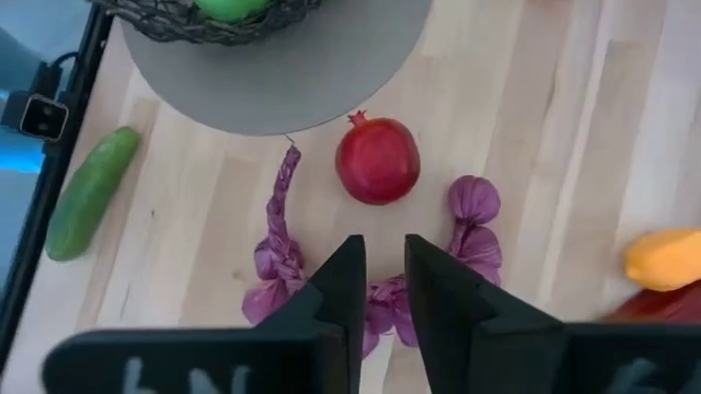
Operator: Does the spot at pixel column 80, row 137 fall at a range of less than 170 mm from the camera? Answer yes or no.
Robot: No.
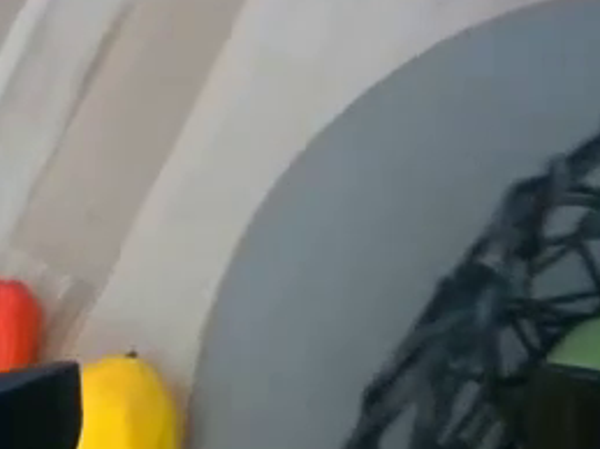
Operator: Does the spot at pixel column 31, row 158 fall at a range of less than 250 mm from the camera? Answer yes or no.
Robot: No.
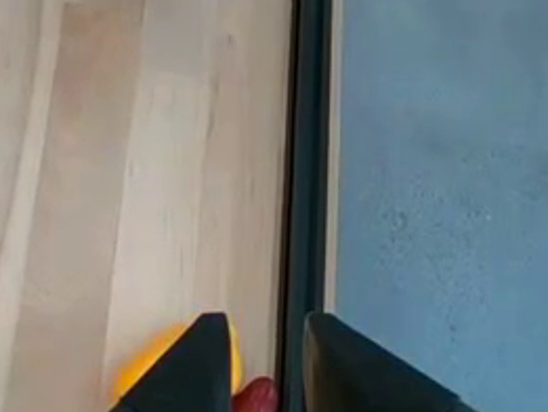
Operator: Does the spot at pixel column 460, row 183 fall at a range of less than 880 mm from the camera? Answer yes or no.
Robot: No.
